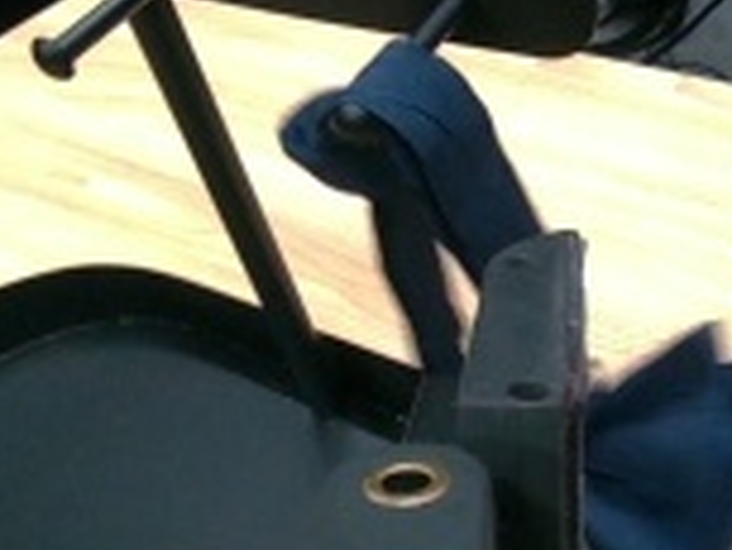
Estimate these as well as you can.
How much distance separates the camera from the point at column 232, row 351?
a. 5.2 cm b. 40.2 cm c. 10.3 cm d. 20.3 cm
b.

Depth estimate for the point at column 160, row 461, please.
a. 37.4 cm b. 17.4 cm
a.

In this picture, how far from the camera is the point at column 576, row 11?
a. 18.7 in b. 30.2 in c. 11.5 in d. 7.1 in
d.

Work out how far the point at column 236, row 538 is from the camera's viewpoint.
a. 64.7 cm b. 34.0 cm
b.

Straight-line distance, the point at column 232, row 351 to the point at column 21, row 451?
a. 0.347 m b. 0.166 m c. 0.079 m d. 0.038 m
c.

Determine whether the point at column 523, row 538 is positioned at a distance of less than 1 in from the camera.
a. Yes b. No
b.

